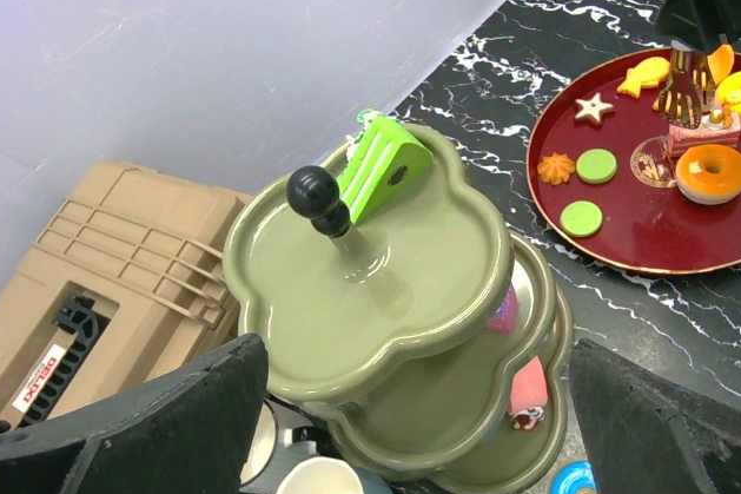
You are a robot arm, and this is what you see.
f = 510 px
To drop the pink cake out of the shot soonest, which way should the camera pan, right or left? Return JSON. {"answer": "left"}
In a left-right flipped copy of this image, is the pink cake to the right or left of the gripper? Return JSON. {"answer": "left"}
